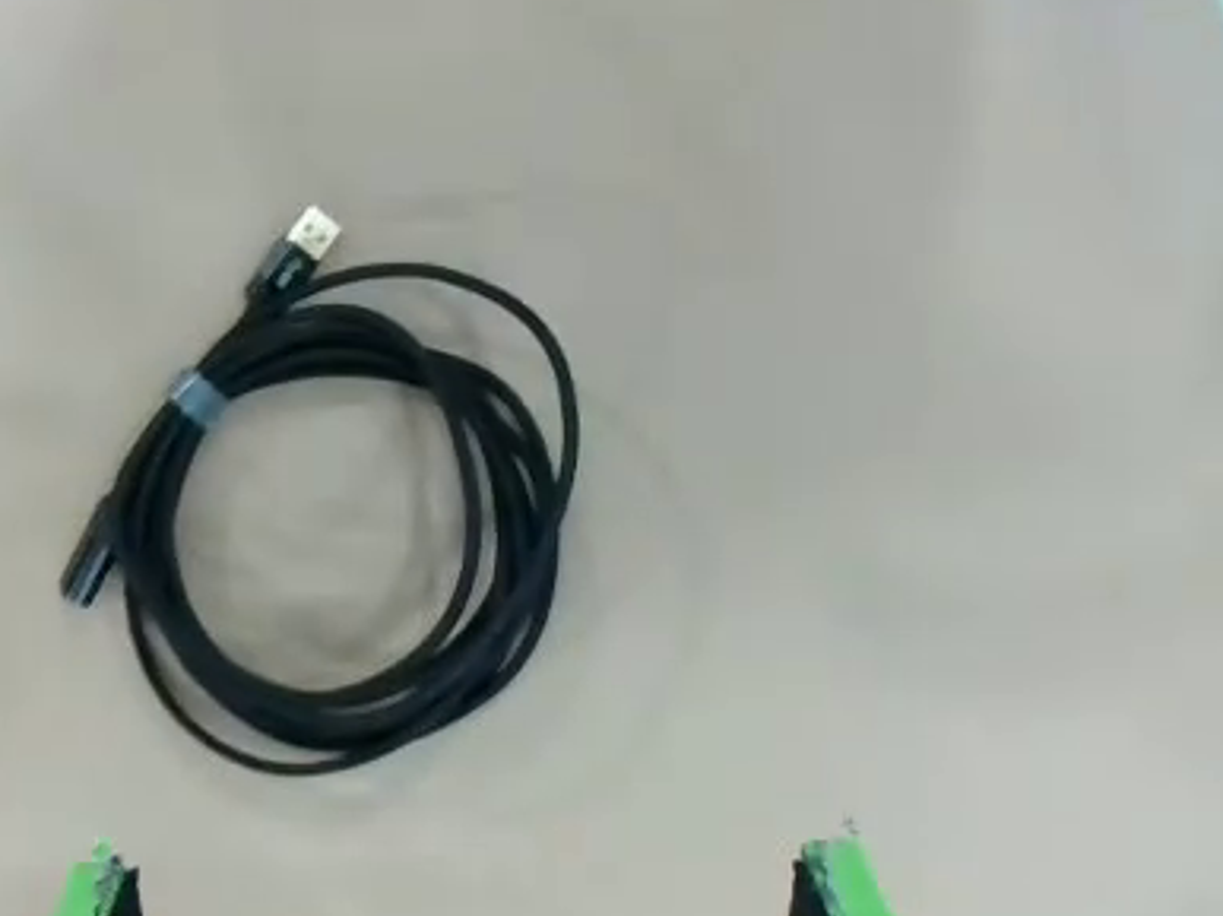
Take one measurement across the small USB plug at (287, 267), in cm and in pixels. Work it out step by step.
Actual size ≈ 3.6 cm
Edge pixels: (258, 309), (325, 213)
Size in the image = sqrt((325 - 258)^2 + (309 - 213)^2) = 117 px
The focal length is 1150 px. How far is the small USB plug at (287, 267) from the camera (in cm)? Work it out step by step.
Depth = focal length * actual size / size in the image = 1150 * 3.6 / 117 = 35.4 cm
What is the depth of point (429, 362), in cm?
32.2
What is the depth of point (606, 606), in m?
0.34
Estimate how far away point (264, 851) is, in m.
0.34
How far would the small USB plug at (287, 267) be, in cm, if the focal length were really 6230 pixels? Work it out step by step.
Depth = focal length * actual size / size in the image = 6230 * 3.6 / 117 = 191.7 cm
